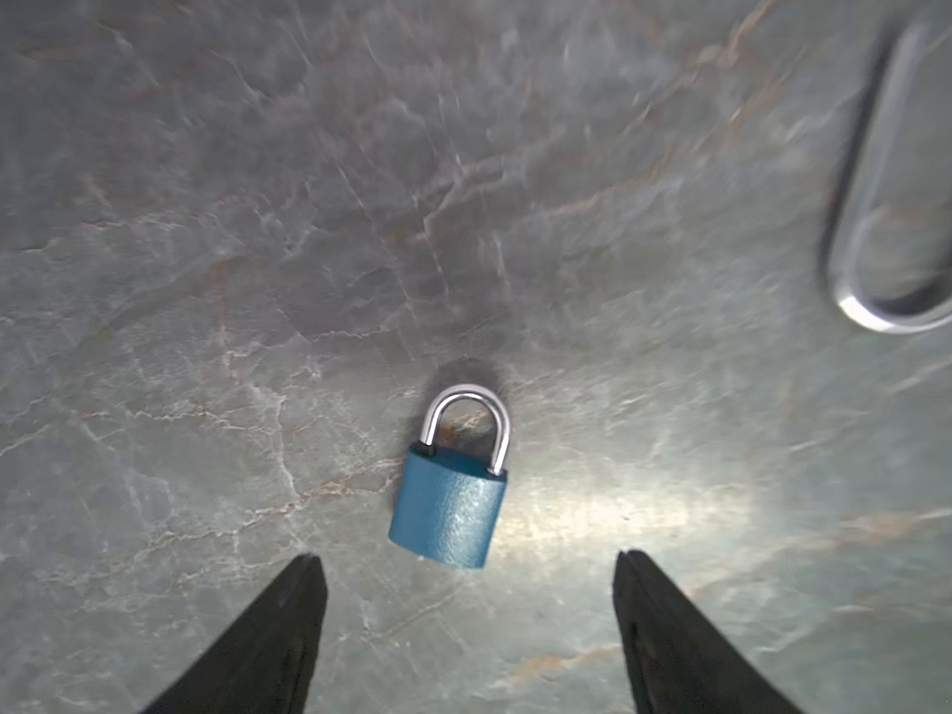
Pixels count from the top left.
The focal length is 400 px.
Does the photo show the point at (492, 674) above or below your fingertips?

In the photo, the point at (492, 674) is below the fingertips.

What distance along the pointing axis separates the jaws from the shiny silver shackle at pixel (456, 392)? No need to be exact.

6 cm ahead.

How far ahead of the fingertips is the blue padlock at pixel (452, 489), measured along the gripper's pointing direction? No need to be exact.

About 4 cm along the axis.

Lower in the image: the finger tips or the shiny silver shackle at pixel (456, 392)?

In the image, the finger tips appear lower than the shiny silver shackle at pixel (456, 392).

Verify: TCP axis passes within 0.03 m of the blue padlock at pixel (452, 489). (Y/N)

Y

